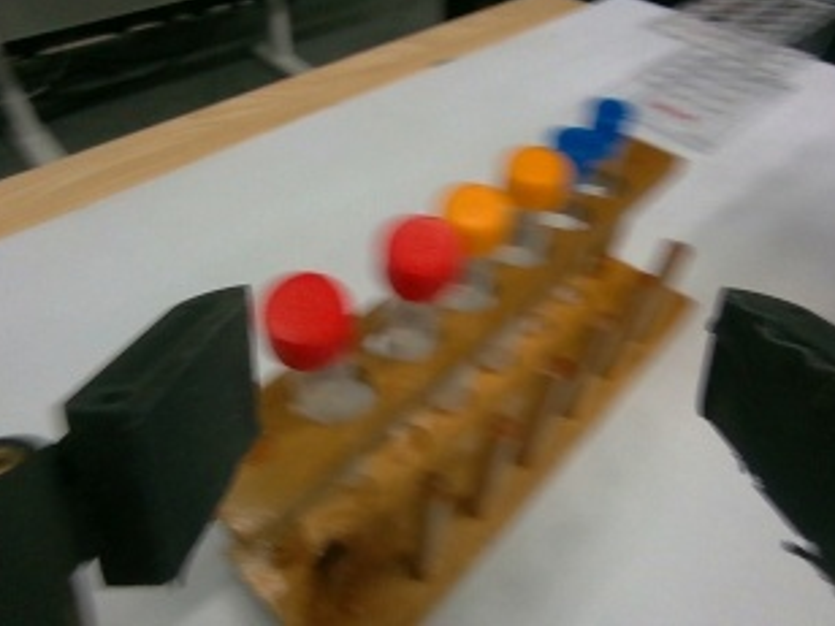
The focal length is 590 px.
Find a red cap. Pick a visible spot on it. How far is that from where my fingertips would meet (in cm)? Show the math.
Where the fingertips would meet: pixel (475, 340), depth ≈ 11.4 cm
Red cap: pixel (307, 302), depth ≈ 15.1 cm
Ahead = object depth - fingertip depth = 15.1 - 11.4 = 3.7 cm
Right of the fingertips ≈ -4.0 cm
Down from the fingertips ≈ -0.7 cm
Total distance = √(ahead² + right² + down²) = √(3.7² + (-4.0)² + (-0.7)²) = 5.5 cm
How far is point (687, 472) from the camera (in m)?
0.251
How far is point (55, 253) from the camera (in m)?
0.330
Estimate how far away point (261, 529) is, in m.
0.144
